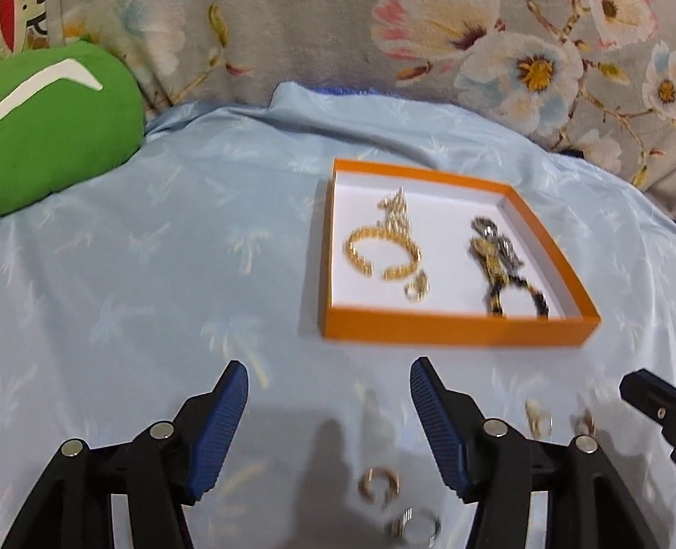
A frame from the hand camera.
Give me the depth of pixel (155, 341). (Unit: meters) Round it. 0.18 meters, roughly.
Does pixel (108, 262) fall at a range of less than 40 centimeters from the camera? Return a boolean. True
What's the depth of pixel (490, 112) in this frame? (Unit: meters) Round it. Depth: 0.45 meters.
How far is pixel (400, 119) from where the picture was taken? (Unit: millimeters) Estimated at 408 millimeters.
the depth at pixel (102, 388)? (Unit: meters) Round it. I'd estimate 0.15 meters.
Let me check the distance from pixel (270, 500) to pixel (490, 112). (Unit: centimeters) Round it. Close to 56 centimeters.
